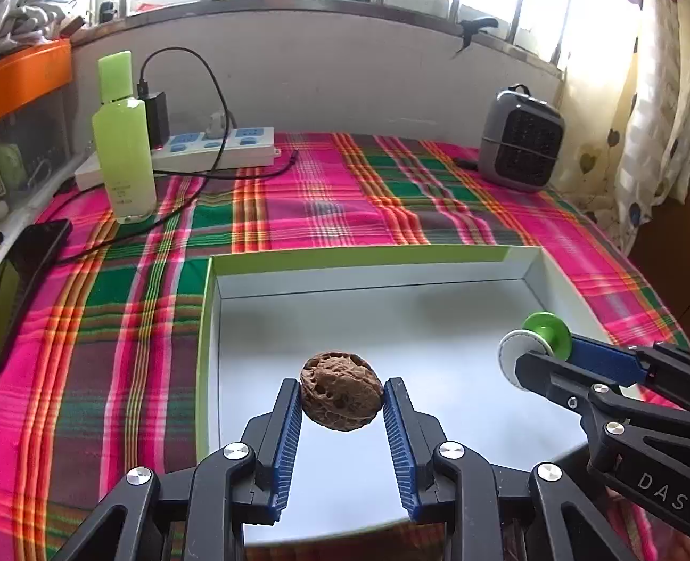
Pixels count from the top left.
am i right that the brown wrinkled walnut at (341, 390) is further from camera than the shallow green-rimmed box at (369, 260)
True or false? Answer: False.
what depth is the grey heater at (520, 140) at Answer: 354 millimetres.
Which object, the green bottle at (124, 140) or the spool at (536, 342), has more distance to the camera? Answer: The green bottle.
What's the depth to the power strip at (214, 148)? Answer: 325 millimetres.
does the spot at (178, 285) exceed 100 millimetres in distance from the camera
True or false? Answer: True.
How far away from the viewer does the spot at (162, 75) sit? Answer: 389 millimetres.
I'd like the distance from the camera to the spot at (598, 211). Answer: 581 millimetres.
